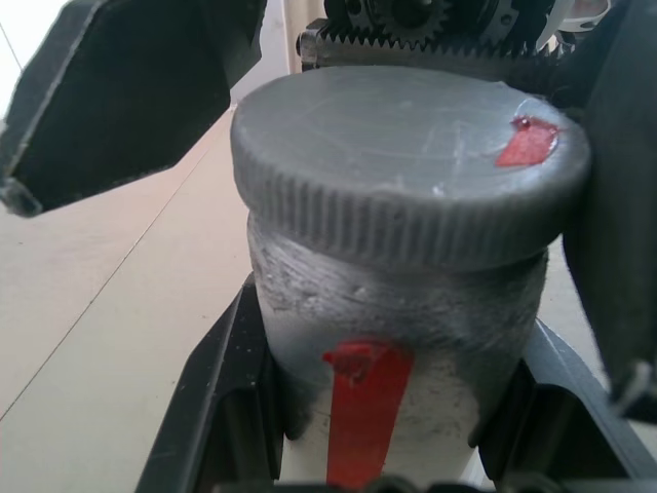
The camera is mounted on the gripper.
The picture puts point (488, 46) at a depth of 8 centimeters.
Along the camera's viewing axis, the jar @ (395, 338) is 5 centimeters out.
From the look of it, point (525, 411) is 6 centimeters from the camera.
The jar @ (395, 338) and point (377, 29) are 7 centimeters apart.
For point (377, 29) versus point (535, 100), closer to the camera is point (535, 100).
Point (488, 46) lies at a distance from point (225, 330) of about 8 centimeters.
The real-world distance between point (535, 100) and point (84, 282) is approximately 35 centimeters.
